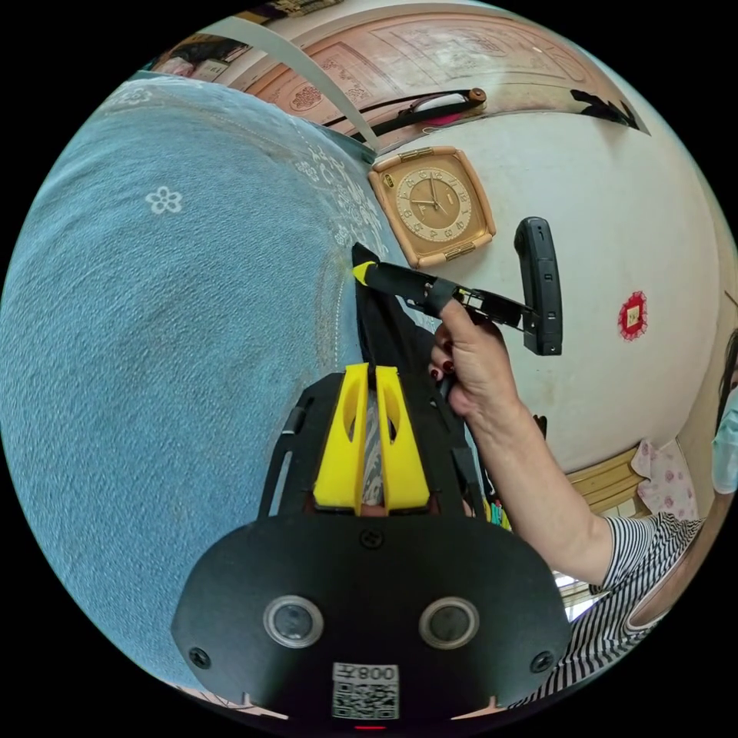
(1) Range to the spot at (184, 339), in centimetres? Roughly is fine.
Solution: Somewhere near 9 centimetres.
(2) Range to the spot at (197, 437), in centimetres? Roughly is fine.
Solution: Somewhere near 9 centimetres.
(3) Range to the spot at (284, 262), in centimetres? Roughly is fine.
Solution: Somewhere near 18 centimetres.
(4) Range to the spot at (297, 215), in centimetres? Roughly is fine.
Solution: Somewhere near 21 centimetres.
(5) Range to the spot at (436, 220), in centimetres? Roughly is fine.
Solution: Somewhere near 72 centimetres.
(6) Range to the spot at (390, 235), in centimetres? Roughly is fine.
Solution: Somewhere near 64 centimetres.
